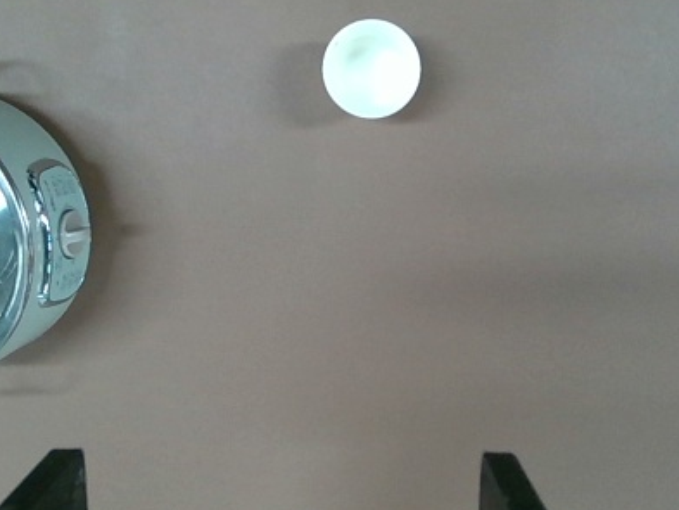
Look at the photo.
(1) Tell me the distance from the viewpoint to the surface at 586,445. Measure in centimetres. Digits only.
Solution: 67.2
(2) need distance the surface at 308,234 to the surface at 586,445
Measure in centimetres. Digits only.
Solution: 34.6
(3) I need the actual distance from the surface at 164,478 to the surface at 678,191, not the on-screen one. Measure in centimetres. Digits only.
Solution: 57.4
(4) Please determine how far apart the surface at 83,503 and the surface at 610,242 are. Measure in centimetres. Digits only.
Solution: 57.5
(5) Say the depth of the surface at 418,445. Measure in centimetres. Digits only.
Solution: 67.4
